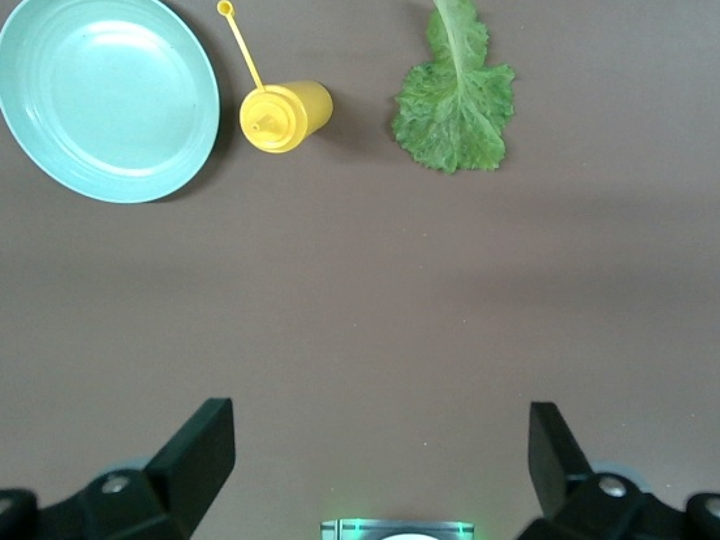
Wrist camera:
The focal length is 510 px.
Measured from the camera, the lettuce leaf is 18.3 inches away.
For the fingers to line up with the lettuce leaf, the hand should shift 1.9 inches right.
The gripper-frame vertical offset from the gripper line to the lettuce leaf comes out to 5.7 inches up.
